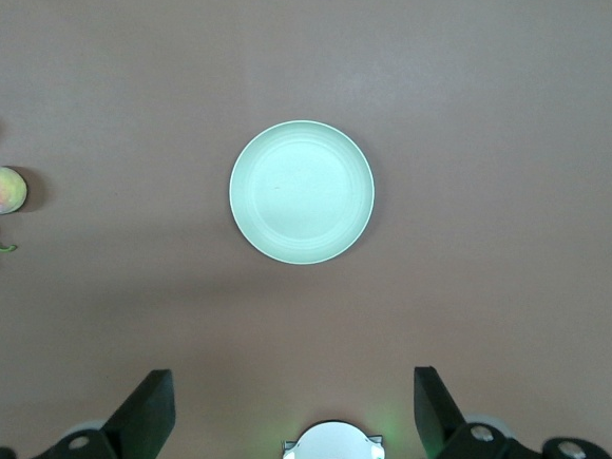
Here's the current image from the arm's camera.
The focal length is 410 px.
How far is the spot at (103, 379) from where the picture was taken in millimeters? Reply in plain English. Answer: The spot at (103, 379) sits about 737 mm away.
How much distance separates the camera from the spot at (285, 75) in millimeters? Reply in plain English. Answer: The depth is 620 mm.
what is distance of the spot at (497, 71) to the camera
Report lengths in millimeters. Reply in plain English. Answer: About 610 mm from the camera.
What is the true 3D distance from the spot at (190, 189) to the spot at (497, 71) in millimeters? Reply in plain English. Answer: 514 mm
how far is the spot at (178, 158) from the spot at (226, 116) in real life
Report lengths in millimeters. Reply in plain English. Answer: Close to 101 mm.
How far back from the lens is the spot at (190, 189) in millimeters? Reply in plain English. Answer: About 662 mm.
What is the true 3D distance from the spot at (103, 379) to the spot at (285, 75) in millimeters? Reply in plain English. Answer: About 611 mm apart.
